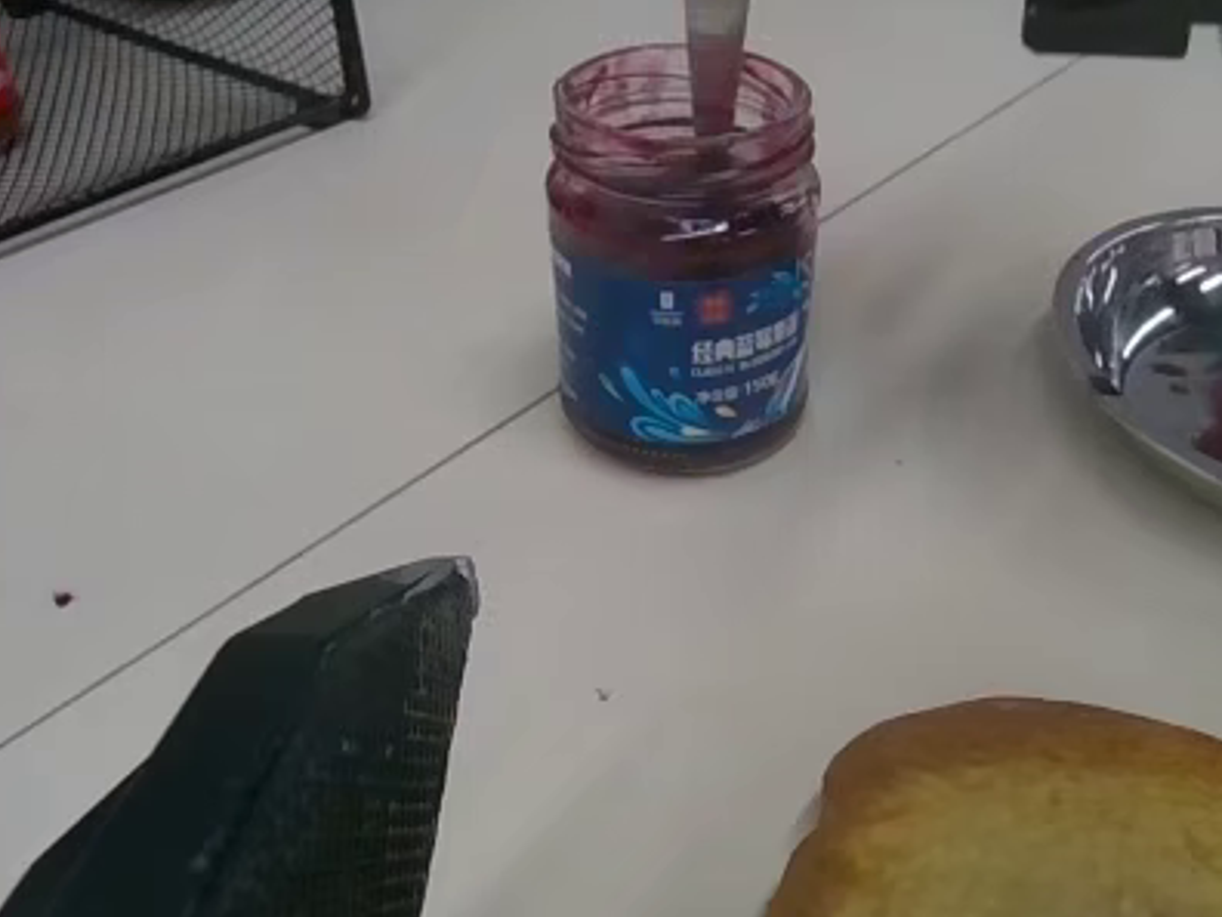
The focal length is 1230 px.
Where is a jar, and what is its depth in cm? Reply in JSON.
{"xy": [683, 230], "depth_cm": 23.8}
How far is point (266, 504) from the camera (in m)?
0.27
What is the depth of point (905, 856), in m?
0.18
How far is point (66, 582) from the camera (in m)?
0.24
